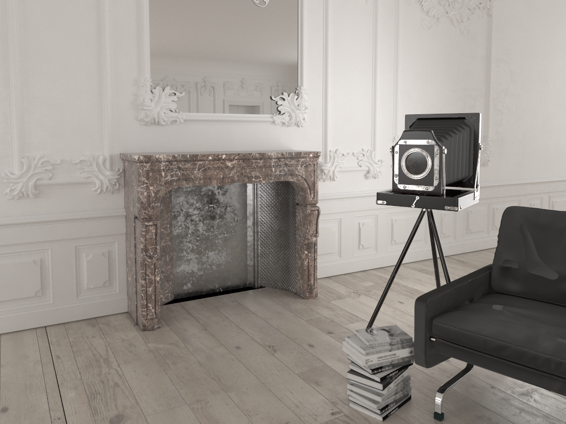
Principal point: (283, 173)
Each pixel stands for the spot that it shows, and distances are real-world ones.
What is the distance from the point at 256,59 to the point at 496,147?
10.9 ft

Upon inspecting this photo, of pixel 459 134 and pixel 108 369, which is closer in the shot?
pixel 108 369

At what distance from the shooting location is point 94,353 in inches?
121

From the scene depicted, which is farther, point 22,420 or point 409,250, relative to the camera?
point 409,250

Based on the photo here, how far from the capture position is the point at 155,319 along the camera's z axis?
3461 millimetres

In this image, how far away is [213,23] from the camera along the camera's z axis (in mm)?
4008

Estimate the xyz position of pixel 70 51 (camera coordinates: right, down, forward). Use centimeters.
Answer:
(-152, -87, 349)

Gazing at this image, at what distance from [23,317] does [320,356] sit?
2101 millimetres

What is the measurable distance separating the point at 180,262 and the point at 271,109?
154 cm

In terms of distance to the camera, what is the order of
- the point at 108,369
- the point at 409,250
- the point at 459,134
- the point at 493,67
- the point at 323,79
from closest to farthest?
the point at 108,369, the point at 459,134, the point at 323,79, the point at 409,250, the point at 493,67

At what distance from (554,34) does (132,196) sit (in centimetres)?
569

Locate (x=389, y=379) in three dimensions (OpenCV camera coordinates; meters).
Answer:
(0.52, 1.01, 2.39)

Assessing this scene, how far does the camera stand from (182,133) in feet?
12.9

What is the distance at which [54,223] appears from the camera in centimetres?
350

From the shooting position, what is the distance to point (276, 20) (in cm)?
429

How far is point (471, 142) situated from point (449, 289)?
3.72ft

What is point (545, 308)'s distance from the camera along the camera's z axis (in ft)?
8.11

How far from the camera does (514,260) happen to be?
2.74 m

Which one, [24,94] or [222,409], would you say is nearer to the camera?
[222,409]

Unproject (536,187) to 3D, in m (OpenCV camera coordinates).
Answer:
(3.26, 0.19, 6.28)

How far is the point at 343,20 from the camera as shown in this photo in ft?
15.2

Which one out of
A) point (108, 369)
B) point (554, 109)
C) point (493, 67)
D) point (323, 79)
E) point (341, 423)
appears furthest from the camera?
point (554, 109)

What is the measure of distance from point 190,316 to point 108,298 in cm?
64
